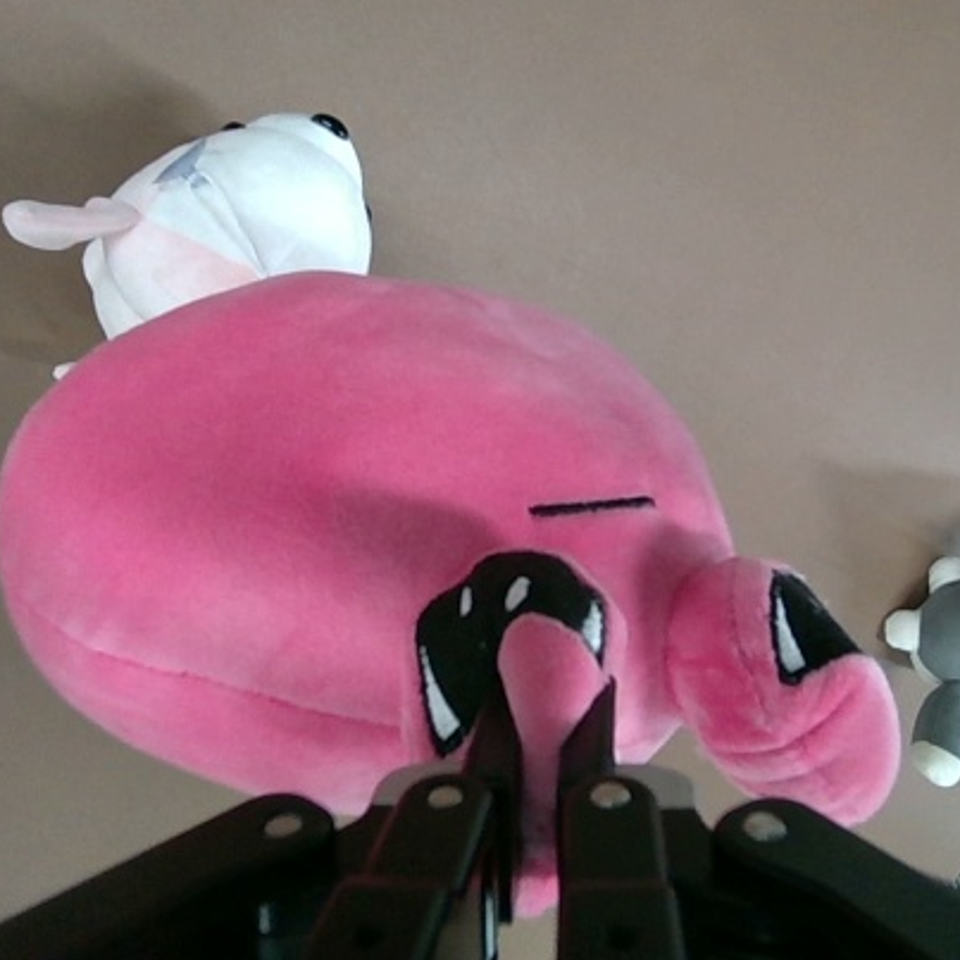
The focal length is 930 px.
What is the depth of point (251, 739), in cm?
17.8
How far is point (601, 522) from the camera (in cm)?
20.1
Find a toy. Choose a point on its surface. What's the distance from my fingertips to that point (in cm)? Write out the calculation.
Where the fingertips would meet: at (549, 761), depth ≈ 16.4 cm
Toy: at (322, 503), depth ≈ 18.9 cm
Forward = object depth − fingertip depth = 18.9 − 16.4 = 2.5 cm
Right of the fingertips ≈ -4.8 cm
Down from the fingertips ≈ -4.4 cm
Total distance = √(forward² + right² + down²) = √(2.5² + (-4.8)² + (-4.4)²) = 7.0 cm
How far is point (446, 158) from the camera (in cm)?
54.1
